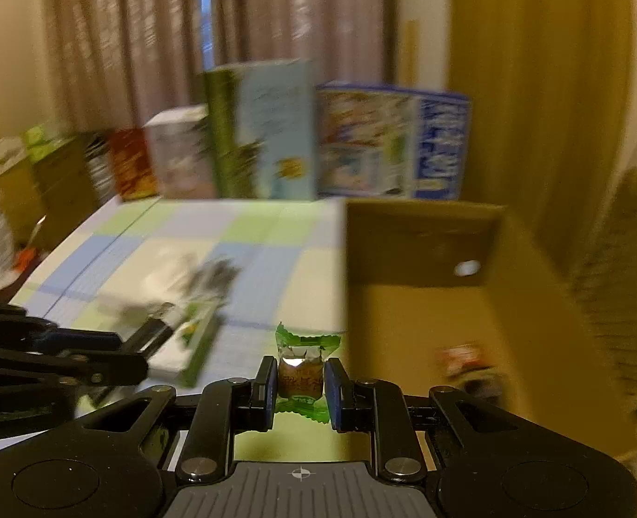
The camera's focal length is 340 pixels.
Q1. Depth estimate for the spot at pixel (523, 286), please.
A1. About 34.7 cm.

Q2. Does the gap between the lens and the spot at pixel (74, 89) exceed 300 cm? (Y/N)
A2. N.

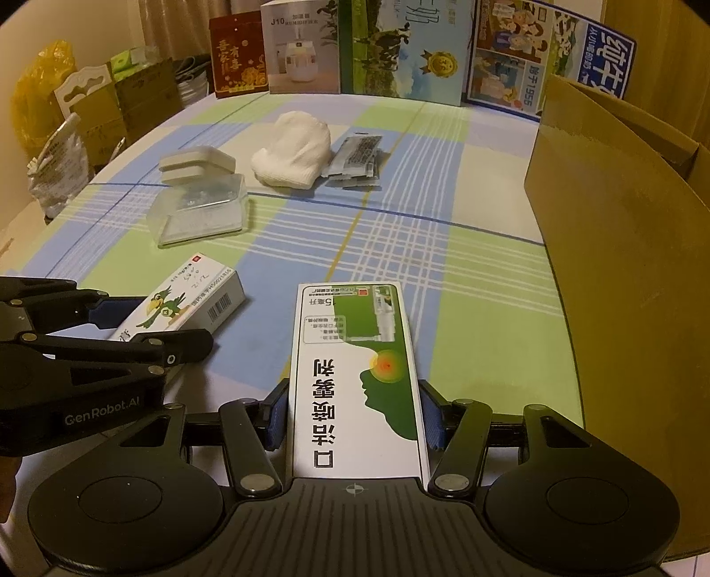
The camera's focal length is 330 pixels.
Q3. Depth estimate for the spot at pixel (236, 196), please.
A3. About 28.9 cm.

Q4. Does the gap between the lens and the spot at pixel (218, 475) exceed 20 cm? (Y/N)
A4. N.

